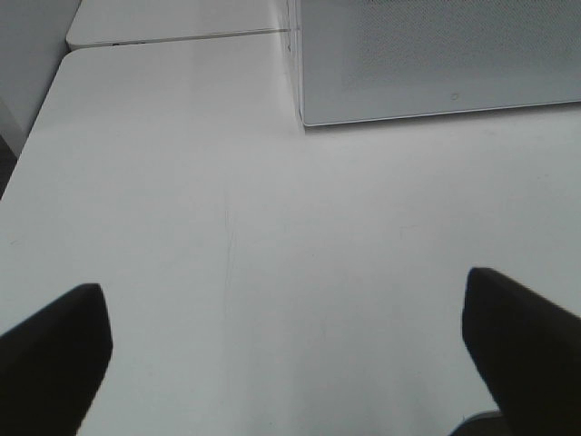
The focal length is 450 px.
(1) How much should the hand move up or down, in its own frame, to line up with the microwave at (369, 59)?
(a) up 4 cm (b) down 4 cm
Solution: a
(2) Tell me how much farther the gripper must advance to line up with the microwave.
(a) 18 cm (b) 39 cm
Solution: b
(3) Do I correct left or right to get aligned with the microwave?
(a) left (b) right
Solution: b
